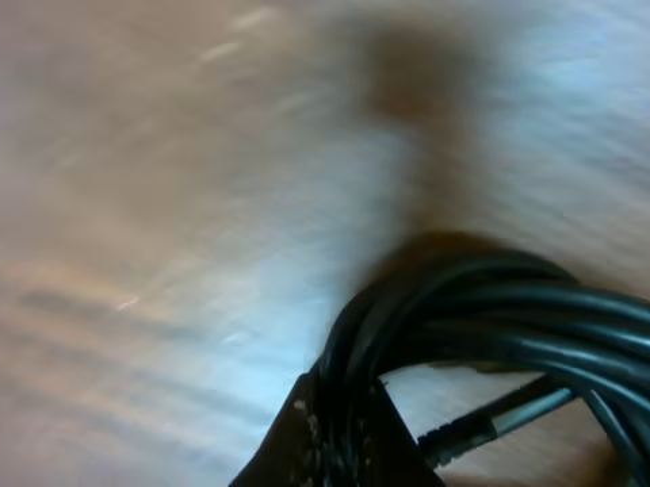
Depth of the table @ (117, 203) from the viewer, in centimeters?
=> It's 11.9 centimeters away.
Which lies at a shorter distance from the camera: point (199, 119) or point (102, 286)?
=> That's point (199, 119).
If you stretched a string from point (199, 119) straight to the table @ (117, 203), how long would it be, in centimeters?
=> That's roughly 3.4 centimeters.
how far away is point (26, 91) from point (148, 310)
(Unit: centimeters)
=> Around 6.5 centimeters, point to point.
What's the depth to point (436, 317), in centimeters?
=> Depth: 9.9 centimeters.
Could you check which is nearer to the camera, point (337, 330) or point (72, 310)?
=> Point (337, 330) is nearer.
